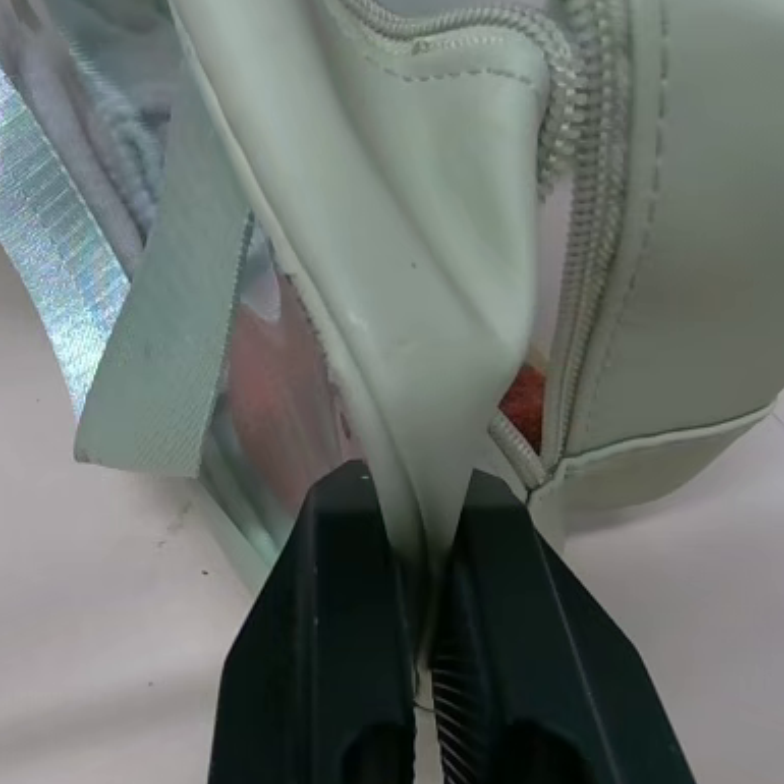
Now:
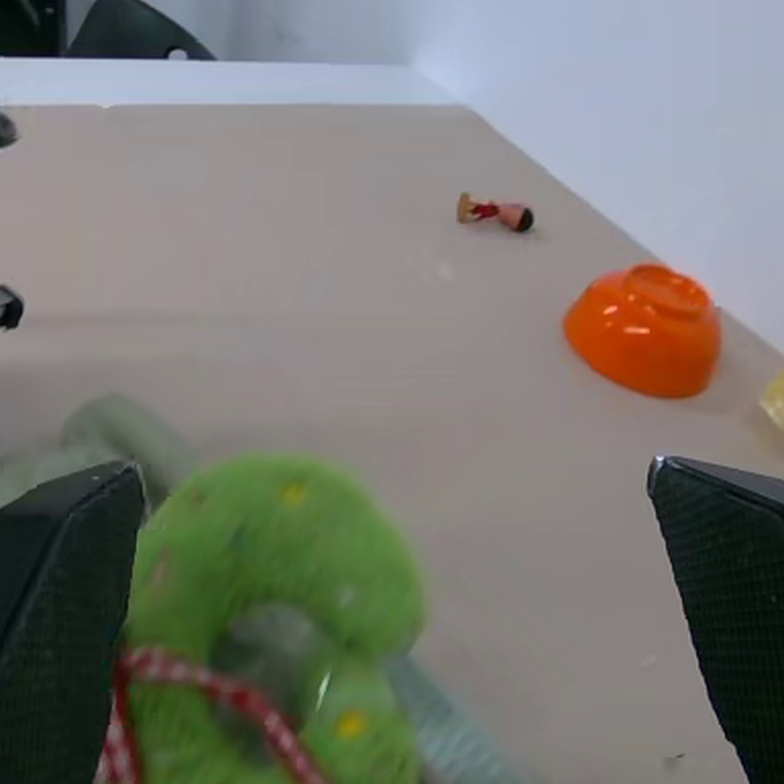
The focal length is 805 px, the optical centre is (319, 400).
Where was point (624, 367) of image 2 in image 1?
out of view
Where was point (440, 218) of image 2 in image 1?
out of view
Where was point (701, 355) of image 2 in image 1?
out of view
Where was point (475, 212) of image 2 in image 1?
out of view
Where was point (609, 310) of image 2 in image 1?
out of view
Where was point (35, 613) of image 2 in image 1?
on the gripper
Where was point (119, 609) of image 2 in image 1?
on the gripper
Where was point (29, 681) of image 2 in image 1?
on the gripper
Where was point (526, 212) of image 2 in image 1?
out of view
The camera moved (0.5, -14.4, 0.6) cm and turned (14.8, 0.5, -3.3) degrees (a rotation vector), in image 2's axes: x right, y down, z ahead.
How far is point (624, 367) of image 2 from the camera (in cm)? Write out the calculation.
Same point in image 1: out of view, so can't triangulate
Depth by eye: about 52.6 cm
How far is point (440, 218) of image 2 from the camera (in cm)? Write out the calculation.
Same point in image 1: out of view, so can't triangulate
Depth by eye: about 67.2 cm
